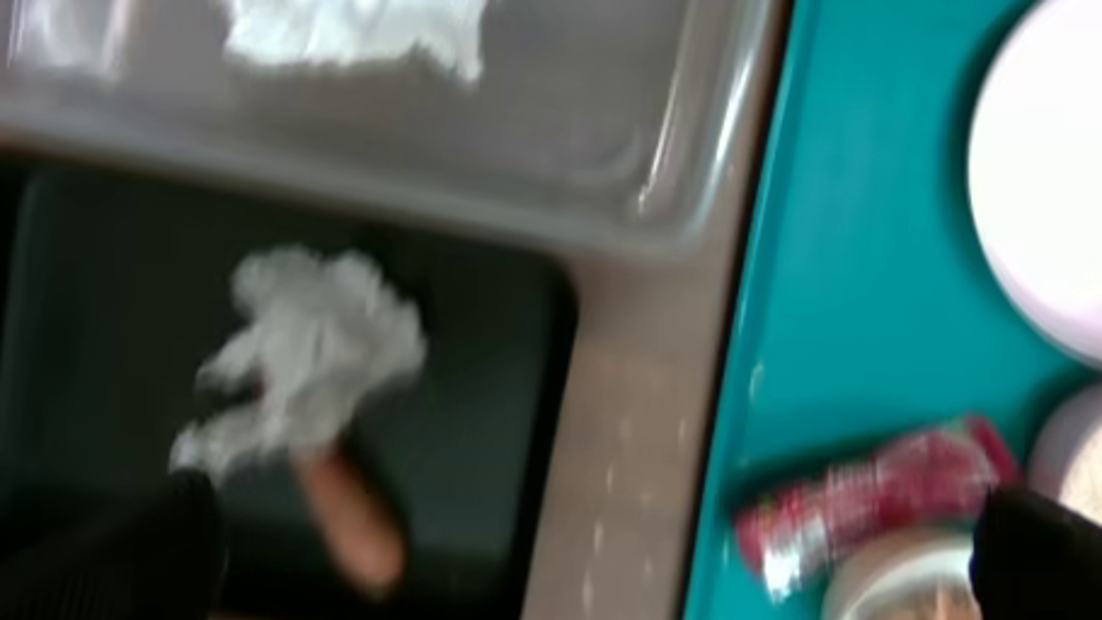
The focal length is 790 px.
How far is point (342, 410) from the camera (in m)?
0.349
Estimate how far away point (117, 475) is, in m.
0.367
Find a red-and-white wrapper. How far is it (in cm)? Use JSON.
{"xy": [923, 483], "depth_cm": 34.4}
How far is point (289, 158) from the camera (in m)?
0.355
